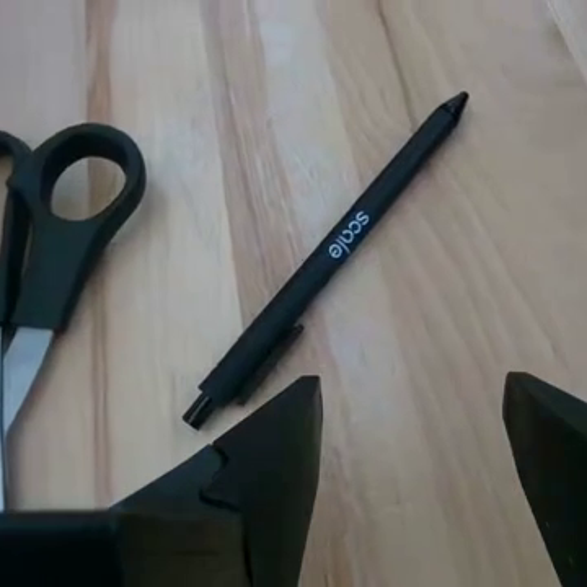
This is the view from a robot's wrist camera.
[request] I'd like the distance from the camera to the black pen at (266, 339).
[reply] 0.159 m.
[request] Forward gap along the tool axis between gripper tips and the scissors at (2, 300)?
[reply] 0.054 m.
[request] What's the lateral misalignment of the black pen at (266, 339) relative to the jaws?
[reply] Left: 0.038 m.
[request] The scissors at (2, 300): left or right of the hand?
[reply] Left.
